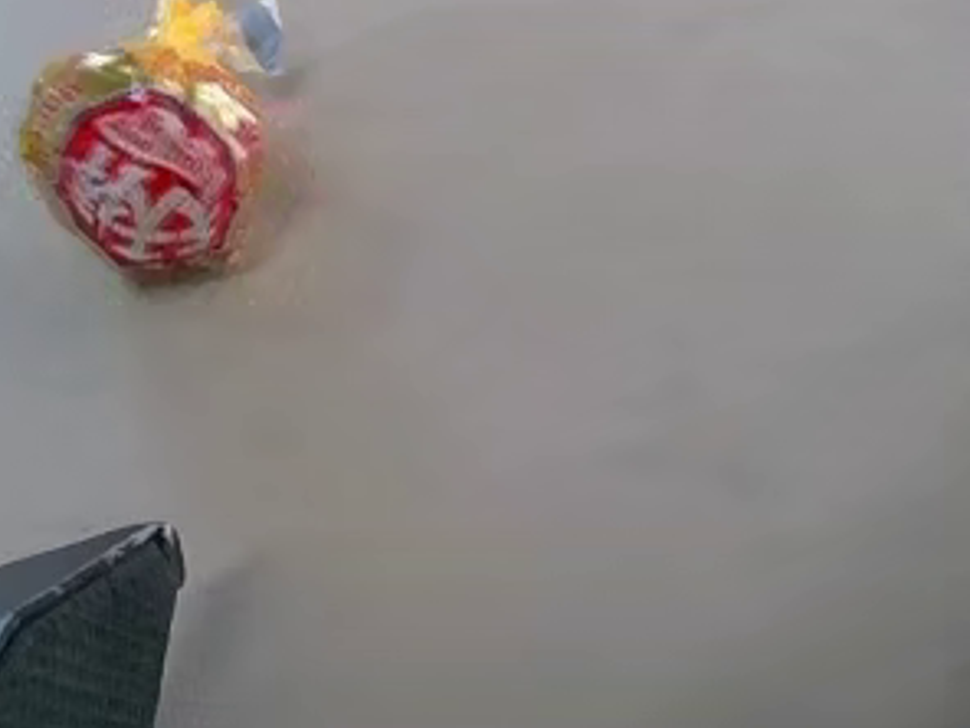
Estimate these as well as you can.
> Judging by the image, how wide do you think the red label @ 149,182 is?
Approximately 0.8 inches.
